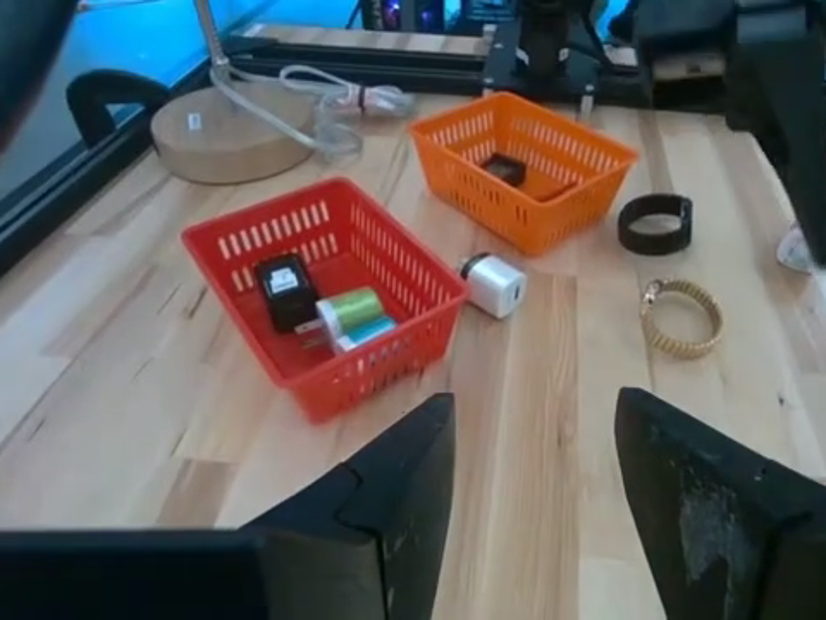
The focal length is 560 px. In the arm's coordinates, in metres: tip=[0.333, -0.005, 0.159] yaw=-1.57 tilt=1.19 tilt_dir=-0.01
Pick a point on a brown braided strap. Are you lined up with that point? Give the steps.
Brown braided strap: pixel (684, 350)
Where the gripper would land, going straight down: below the image
Gap right in the image: about 0.113 m
Gap up in the image: about 0.176 m
Image right, in the arm's axes = (cos(yaw), sin(yaw)) = (cos(-1.57), sin(-1.57)) = (0.001, -1.000)
Image up, in the arm's axes = (-sin(yaw), cos(yaw)) = (1.000, 0.001)
Move = gap right * image right + gap up * image up = 0.113 * (0.001, -1.000) + 0.176 * (1.000, 0.001) = (0.176, -0.113) m
New position = tip + move = (0.333, -0.005) + (0.176, -0.113) = (0.509, -0.118) m
Length of the move = sqrt(0.176^2 + (-0.113)^2) = 0.209 m
Lined up (within 0.02 m)? 0.209 >= 0.02, so no
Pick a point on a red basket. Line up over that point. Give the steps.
Red basket: pixel (324, 223)
Where the gripper would land, going straight down: below the image
Gap right in the image: about -0.125 m
Gap up in the image: about 0.264 m
Image right, in the arm's axes = (cos(yaw), sin(yaw)) = (cos(-1.57), sin(-1.57)) = (0.001, -1.000)
Image up, in the arm's axes = (-sin(yaw), cos(yaw)) = (1.000, 0.001)
Move = gap right * image right + gap up * image up = -0.125 * (0.001, -1.000) + 0.264 * (1.000, 0.001) = (0.264, 0.125) m
New position = tip + move = (0.333, -0.005) + (0.264, 0.125) = (0.597, 0.120) m
Length of the move = sqrt(0.264^2 + 0.125^2) = 0.292 m
Lined up already (within 0.02 m)? 0.292 >= 0.02, so no
